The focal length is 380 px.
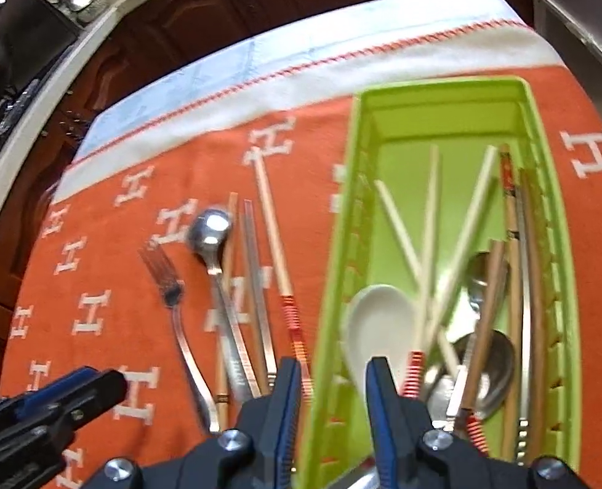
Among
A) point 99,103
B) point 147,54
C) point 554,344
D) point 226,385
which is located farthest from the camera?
point 147,54

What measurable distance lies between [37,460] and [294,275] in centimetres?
18.9

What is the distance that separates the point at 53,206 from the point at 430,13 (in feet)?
1.892

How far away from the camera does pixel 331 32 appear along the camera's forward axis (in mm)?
410

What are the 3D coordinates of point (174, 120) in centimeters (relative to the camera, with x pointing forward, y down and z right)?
(43.0, -15.3, -15.7)

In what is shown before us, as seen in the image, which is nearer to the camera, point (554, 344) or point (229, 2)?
point (554, 344)

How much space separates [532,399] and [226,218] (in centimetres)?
24.6

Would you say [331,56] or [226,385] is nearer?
[226,385]

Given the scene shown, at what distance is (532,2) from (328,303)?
3.680 ft

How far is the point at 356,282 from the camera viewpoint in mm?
205

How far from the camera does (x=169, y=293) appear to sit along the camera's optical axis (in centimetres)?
28.9

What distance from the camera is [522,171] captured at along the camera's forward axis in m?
0.214

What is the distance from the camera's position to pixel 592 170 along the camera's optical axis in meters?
0.198

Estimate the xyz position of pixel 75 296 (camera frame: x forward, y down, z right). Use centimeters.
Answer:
(35.0, 5.1, -24.3)

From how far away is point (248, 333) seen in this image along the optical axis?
24.3 cm

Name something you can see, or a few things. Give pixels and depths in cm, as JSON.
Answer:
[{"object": "metal spoon", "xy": [210, 230], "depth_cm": 28.7}, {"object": "white ceramic spoon", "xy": [377, 323], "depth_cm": 18.7}, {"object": "fork", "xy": [176, 314], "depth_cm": 27.5}, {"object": "green tray", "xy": [330, 314], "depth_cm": 17.5}]

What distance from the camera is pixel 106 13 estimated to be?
815mm

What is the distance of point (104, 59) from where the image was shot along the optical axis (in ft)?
2.538
